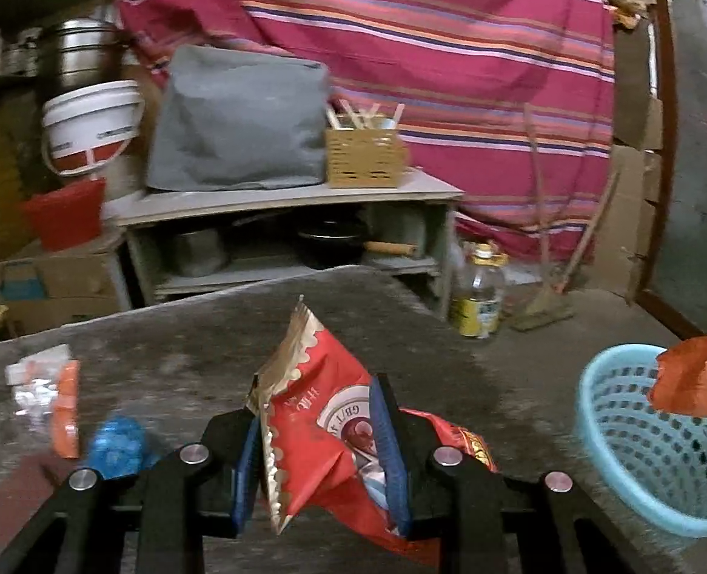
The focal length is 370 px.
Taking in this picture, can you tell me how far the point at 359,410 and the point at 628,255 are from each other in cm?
184.4

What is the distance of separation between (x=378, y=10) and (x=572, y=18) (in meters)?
0.831

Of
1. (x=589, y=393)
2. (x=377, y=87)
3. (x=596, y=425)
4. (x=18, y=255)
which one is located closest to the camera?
(x=596, y=425)

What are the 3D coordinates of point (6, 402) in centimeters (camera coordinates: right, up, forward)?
(-37.2, -12.5, 26.0)

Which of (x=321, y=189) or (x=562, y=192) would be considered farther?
(x=562, y=192)

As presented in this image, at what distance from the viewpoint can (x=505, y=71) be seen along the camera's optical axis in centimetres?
107.6

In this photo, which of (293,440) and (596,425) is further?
(596,425)

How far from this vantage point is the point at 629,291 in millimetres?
1429

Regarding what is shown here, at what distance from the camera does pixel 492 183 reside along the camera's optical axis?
1252 mm

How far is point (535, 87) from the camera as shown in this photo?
44.59 inches

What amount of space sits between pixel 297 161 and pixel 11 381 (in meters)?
0.703

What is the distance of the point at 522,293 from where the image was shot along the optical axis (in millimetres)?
1407

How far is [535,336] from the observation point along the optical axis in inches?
48.87

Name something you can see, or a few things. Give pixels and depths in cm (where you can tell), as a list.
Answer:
- red snack bag [320, 423]: 10.2 cm
- white bucket [90, 126]: 71.5 cm
- orange-and-clear wrapper [47, 393]
- orange wrapper [696, 374]
- low shelf [290, 235]: 90.1 cm
- grey table [199, 320]: 41.9 cm

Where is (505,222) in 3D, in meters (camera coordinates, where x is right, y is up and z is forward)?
(0.577, 0.244, 1.323)

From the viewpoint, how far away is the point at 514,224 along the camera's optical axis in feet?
4.375

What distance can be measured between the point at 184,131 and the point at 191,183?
139 millimetres

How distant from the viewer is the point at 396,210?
2.985 ft
